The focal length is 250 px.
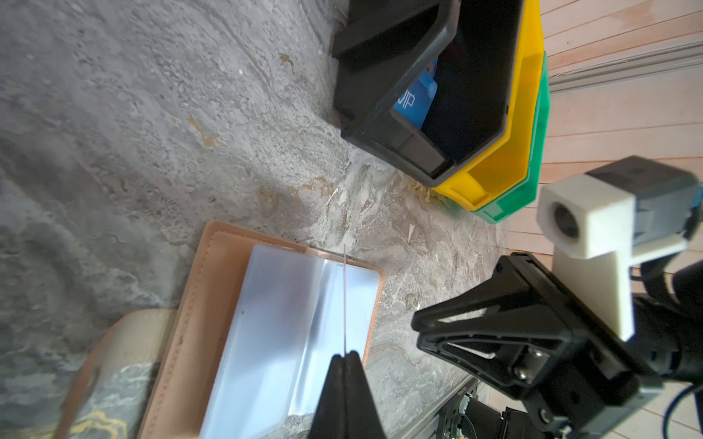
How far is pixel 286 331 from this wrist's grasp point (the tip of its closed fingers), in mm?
61

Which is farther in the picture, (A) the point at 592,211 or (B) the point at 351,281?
(B) the point at 351,281

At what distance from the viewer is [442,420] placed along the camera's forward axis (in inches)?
15.56

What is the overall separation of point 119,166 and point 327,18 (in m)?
0.14

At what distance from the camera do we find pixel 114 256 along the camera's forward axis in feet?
0.31

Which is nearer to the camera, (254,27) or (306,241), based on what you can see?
(254,27)

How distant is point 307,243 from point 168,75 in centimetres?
10.5

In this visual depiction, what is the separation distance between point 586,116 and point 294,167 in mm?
846

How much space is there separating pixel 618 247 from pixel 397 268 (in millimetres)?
164

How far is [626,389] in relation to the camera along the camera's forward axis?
121 millimetres

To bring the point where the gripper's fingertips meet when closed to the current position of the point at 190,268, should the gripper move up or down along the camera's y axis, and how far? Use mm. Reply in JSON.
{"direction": "up", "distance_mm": 31}

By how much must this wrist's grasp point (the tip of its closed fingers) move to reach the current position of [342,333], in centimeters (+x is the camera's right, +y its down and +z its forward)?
(-0.1, 2.5, 8.8)

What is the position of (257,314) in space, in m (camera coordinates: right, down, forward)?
(-0.046, 0.044, 0.130)

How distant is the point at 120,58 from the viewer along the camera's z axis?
9.1 cm

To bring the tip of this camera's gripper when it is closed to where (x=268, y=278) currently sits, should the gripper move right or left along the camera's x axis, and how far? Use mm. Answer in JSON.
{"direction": "left", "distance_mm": 41}

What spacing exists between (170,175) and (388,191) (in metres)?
0.17

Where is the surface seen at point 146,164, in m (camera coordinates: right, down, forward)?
(-0.080, -0.023, 0.099)

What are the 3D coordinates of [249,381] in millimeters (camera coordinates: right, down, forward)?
(-50, 77, 129)

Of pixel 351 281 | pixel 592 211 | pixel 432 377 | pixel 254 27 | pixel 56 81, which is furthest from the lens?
pixel 432 377

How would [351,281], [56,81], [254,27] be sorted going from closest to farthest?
[56,81]
[254,27]
[351,281]

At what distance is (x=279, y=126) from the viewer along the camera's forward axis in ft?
0.46

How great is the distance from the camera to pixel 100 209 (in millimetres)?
91

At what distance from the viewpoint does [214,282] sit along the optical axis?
4.81 inches

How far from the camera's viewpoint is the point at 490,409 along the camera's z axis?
0.43 meters

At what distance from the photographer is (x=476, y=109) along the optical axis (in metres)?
0.20

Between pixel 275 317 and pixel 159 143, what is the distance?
0.10m

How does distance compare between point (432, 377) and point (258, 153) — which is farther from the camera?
point (432, 377)
